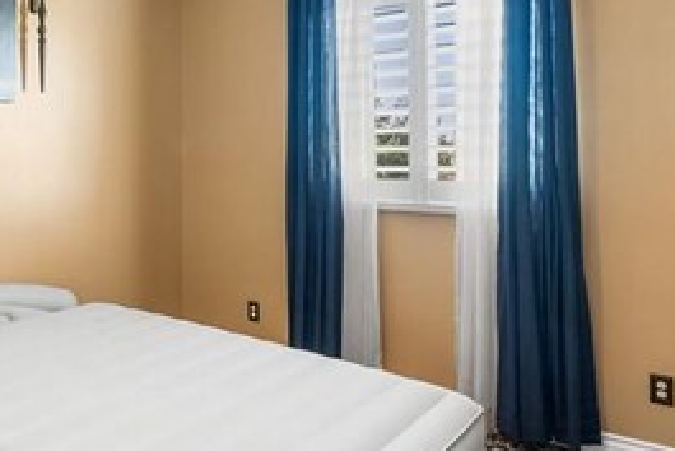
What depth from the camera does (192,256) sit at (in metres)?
4.50

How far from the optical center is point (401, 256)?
3.86 metres

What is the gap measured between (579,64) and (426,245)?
1.06 m

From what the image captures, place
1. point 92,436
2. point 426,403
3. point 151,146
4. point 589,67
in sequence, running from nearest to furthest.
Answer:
point 92,436 < point 426,403 < point 589,67 < point 151,146

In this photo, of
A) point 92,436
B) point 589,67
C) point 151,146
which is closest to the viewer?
point 92,436

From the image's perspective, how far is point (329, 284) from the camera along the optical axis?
12.9ft

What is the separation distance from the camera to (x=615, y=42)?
3.31 m

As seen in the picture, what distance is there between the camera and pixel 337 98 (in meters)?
3.86

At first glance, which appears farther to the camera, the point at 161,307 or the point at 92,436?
the point at 161,307

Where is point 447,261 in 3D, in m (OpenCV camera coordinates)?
(0.48, 0.16, 3.77)

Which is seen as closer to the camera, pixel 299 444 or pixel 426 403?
pixel 299 444

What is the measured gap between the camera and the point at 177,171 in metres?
4.46

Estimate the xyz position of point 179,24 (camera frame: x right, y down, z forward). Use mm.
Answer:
(-983, -1256, 4397)

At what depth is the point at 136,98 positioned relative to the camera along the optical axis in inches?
161

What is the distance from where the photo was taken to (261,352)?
8.76 feet

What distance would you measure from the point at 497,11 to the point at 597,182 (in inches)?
33.2

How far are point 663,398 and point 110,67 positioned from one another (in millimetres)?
2968

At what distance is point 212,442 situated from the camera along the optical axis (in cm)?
192

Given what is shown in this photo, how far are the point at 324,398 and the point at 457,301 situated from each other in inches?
60.1

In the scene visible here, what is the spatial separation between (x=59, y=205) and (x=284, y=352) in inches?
64.6

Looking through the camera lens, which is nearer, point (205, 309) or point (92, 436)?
point (92, 436)

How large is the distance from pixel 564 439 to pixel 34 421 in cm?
233

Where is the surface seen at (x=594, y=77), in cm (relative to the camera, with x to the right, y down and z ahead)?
(102, -63, 336)
